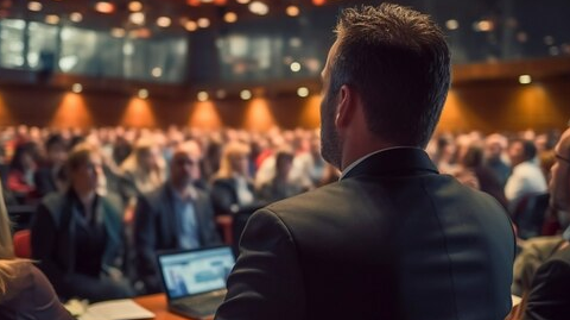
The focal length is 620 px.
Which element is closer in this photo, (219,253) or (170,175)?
(219,253)

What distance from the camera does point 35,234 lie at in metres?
3.87

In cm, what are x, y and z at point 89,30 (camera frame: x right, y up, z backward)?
(-611, 404, -1917)

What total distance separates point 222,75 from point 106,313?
1844 centimetres

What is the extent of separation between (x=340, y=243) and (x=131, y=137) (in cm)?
1158

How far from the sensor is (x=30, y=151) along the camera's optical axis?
7692 millimetres

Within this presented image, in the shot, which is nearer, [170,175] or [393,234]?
[393,234]

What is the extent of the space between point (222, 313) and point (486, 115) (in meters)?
16.1

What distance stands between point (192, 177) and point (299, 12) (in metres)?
14.7

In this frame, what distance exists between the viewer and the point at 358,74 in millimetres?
1136

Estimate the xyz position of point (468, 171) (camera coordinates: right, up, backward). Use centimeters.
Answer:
(137, -9, -471)

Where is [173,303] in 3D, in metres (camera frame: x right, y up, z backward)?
(-0.54, -0.69, -3.02)

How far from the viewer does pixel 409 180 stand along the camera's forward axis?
112cm

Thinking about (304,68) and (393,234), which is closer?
(393,234)

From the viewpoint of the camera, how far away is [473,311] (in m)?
1.14

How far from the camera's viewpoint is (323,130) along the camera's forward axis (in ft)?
4.06

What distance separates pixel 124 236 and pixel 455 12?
12.1 metres

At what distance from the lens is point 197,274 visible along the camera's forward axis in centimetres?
321

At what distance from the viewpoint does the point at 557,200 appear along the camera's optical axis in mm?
2440

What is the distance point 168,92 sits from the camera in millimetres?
21201

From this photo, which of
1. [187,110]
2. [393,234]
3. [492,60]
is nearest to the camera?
[393,234]

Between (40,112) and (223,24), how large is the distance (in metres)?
6.53

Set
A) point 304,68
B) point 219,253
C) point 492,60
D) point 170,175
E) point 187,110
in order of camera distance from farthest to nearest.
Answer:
point 187,110 → point 304,68 → point 492,60 → point 170,175 → point 219,253
